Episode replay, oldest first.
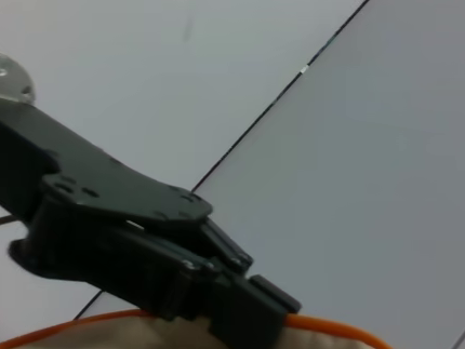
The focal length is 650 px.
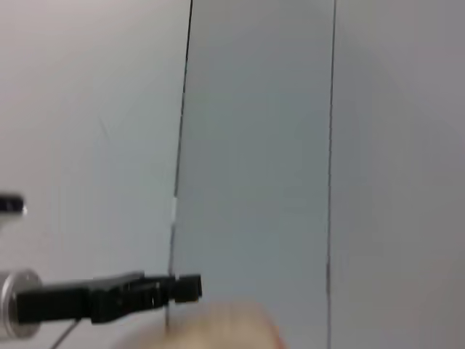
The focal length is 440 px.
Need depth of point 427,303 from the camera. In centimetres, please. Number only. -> 63
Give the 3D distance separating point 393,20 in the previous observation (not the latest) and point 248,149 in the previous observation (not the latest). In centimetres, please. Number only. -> 27
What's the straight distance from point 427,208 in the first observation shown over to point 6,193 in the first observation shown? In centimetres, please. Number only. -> 55
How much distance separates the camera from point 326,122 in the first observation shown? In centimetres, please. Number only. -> 86
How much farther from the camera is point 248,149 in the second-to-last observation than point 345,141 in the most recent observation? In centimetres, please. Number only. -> 16
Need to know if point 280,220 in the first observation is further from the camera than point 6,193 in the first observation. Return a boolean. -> true
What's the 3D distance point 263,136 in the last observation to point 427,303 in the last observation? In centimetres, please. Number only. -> 41
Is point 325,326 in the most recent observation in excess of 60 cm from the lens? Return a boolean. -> true
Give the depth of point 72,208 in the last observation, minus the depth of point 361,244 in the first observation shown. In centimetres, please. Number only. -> 15
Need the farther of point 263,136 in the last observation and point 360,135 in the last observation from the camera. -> point 263,136 in the last observation
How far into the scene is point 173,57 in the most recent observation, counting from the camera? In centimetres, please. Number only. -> 104
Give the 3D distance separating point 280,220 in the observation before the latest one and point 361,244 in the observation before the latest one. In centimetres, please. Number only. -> 12
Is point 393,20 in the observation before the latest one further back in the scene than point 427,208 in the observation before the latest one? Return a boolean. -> true
